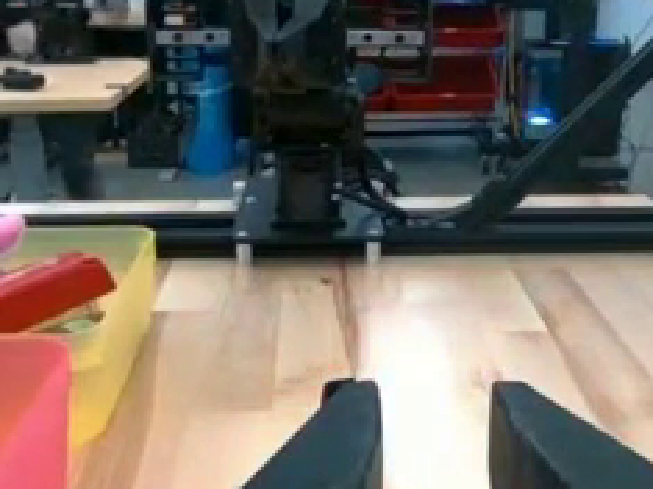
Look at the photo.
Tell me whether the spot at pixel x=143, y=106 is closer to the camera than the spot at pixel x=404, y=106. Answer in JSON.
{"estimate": true}
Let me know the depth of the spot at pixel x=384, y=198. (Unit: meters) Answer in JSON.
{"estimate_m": 0.85}
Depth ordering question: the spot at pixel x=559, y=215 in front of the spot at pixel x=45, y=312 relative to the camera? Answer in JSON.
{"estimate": false}
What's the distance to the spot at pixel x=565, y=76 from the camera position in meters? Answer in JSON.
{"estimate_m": 4.27}
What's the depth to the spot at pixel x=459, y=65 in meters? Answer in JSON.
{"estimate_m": 4.77}
